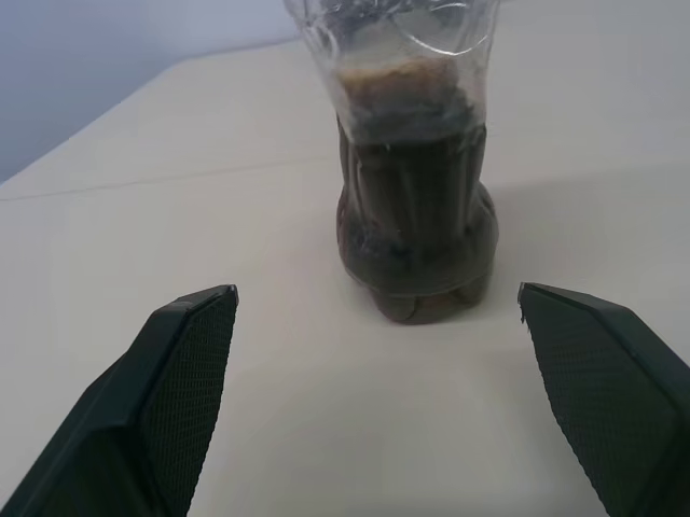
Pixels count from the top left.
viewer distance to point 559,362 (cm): 8
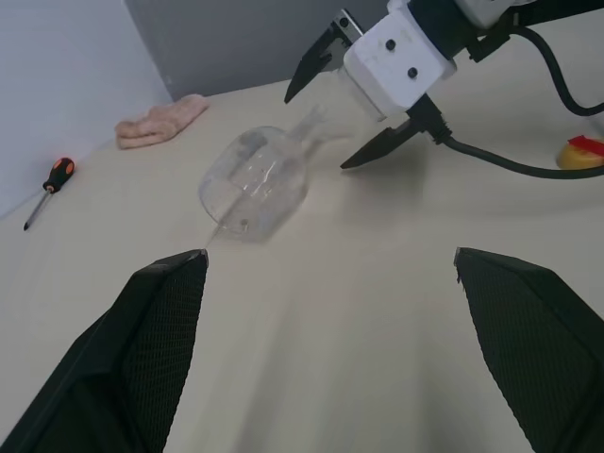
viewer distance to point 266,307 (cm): 23
